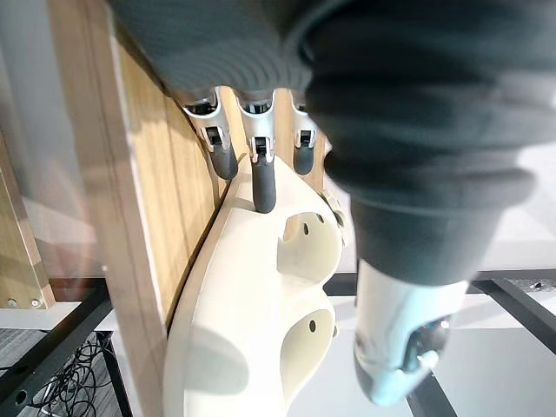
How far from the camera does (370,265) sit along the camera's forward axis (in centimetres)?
6.6

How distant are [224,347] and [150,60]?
0.292 ft

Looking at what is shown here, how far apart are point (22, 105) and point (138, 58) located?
0.316 metres

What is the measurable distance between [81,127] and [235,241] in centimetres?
7.2

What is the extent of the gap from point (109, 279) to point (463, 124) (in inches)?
4.05

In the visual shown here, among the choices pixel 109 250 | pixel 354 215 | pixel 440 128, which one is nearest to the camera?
pixel 440 128

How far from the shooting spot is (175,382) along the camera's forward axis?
8.3 centimetres

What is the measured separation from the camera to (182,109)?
0.098m

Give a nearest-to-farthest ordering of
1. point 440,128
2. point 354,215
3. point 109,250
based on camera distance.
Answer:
point 440,128 → point 354,215 → point 109,250

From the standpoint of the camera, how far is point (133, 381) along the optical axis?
9.5 centimetres

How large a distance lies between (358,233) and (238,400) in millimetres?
72

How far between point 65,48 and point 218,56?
39 mm

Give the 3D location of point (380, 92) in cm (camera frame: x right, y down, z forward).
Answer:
(1.6, -2.0, 4.4)

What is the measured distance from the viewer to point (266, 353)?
10.1 cm

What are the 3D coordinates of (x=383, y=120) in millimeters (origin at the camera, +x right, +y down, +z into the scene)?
(17, -17, 46)

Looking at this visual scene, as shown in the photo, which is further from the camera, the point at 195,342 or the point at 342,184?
the point at 195,342

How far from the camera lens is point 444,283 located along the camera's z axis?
5.6cm

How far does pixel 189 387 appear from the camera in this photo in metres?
0.083

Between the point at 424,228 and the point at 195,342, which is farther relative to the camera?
the point at 195,342

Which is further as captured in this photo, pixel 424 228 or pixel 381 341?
pixel 381 341

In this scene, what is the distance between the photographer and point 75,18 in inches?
2.46

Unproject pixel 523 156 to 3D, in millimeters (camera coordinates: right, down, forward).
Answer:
(302, -74, 335)

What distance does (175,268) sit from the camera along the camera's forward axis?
0.098 m
